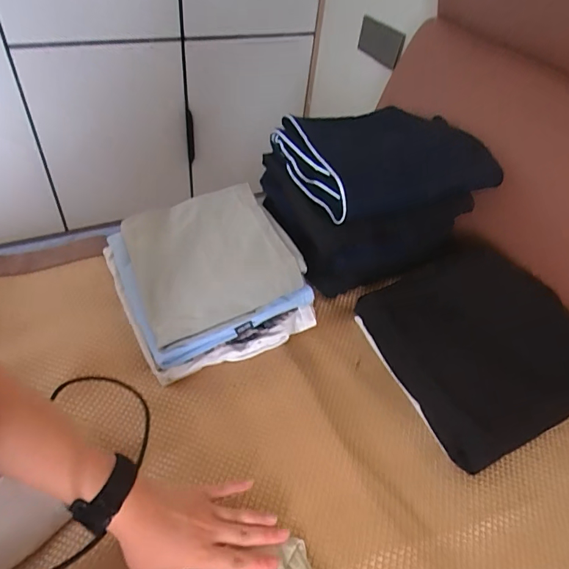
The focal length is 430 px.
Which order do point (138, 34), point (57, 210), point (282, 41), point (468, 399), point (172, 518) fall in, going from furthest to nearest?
point (57, 210), point (282, 41), point (138, 34), point (468, 399), point (172, 518)

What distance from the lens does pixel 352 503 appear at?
46.2 centimetres

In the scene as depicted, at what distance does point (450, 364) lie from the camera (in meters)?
0.573

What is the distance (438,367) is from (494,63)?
2.030ft

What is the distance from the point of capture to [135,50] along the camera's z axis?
3.431 ft

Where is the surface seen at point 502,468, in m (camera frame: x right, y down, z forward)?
(0.257, 0.217, 0.505)

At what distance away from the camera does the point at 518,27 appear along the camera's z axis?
2.350 feet

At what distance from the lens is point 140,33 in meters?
1.008

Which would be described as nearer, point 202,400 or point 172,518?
point 172,518

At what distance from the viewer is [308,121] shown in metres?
0.718

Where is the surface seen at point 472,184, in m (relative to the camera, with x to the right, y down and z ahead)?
(0.275, -0.147, 0.626)

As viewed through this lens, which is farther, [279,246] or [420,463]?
[279,246]

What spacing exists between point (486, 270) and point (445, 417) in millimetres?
212

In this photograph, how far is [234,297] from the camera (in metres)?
0.569

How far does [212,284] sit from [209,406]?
0.168 meters

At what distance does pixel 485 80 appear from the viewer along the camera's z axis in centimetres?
85.6

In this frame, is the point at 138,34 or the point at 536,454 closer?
the point at 536,454

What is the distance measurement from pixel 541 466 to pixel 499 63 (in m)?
0.712

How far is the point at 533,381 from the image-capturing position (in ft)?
1.752

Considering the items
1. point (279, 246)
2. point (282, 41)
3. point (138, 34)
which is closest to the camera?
point (279, 246)

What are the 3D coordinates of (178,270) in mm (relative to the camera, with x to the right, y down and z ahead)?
(-156, -20, 630)

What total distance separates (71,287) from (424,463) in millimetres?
545

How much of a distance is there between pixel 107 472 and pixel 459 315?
18.43 inches
